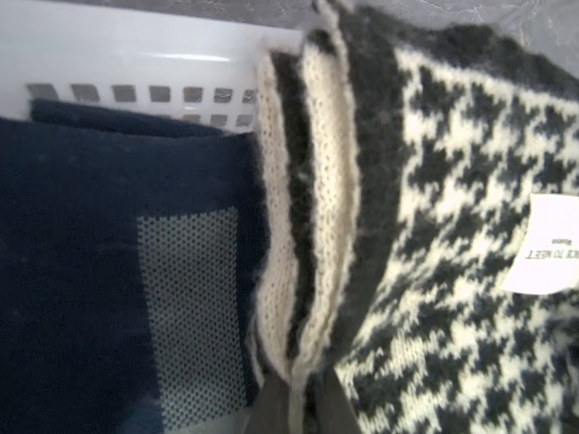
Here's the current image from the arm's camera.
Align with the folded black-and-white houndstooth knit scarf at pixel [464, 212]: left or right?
The folded black-and-white houndstooth knit scarf at pixel [464, 212]? right.
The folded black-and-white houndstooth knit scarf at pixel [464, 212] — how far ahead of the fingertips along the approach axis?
I'd say 2.3 cm.
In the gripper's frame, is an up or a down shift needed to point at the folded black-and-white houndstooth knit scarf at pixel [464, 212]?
In the tool frame, the vertical direction toward the folded black-and-white houndstooth knit scarf at pixel [464, 212] is up.
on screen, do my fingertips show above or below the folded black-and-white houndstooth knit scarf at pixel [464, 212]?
The fingertips appear below the folded black-and-white houndstooth knit scarf at pixel [464, 212] in the photo.
